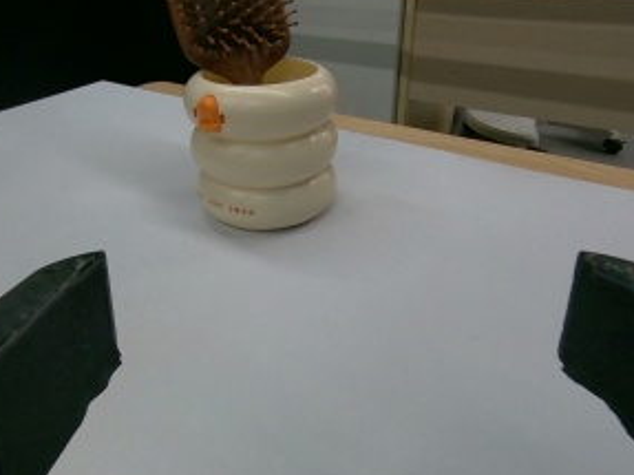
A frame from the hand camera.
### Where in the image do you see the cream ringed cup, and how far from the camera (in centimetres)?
(263, 142), 30 centimeters

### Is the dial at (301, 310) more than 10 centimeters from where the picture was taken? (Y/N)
I can't tell, because I don't see any dial.

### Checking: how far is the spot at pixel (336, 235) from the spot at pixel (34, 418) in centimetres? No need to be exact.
Roughly 27 centimeters.

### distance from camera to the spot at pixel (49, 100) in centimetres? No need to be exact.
The depth is 60 centimeters.

